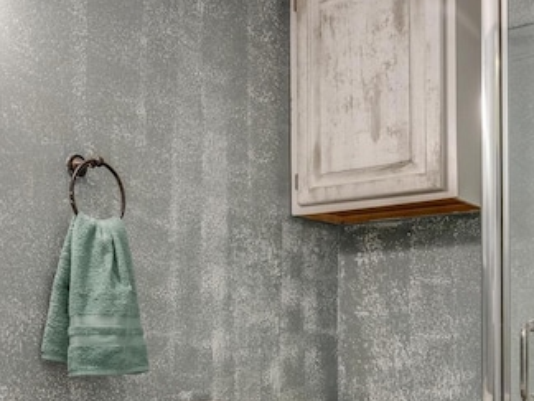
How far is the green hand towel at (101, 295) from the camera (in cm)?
157.3
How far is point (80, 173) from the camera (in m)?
1.659
